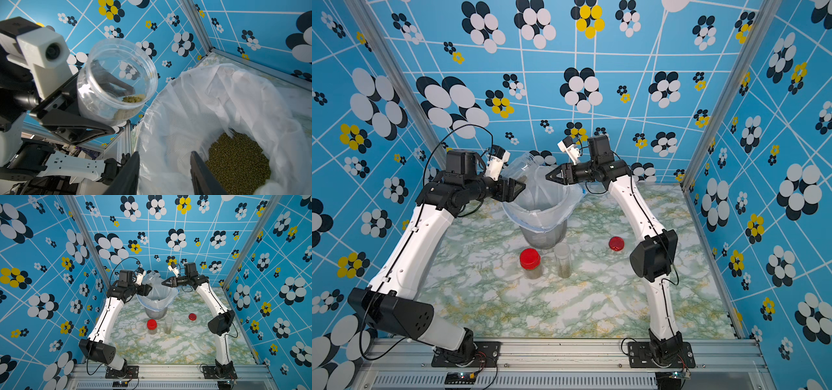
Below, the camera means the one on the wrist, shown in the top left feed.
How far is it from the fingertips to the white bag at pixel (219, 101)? 20 centimeters.
